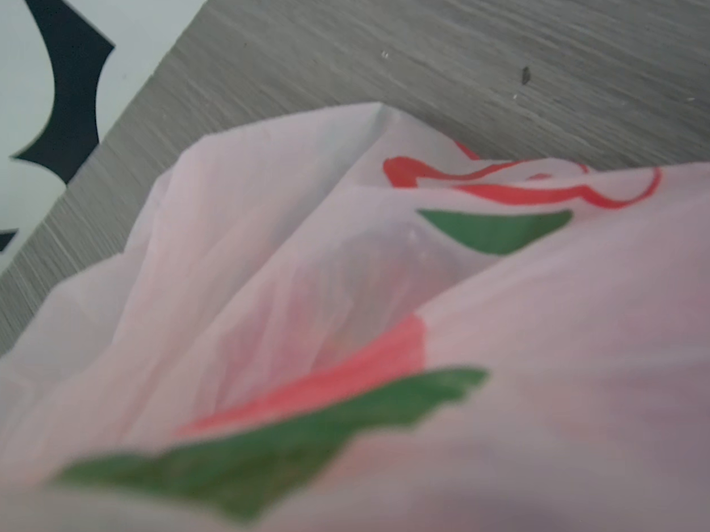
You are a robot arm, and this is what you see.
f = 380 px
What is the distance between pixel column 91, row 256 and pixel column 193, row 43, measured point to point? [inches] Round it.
I'd say 6 in.
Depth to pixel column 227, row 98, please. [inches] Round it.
9 in, roughly.
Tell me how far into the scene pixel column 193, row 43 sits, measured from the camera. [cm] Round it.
Roughly 26 cm.
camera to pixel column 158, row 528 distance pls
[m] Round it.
About 0.07 m.
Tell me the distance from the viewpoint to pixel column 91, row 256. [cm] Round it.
It's 25 cm away.
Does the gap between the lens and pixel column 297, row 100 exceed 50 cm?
no
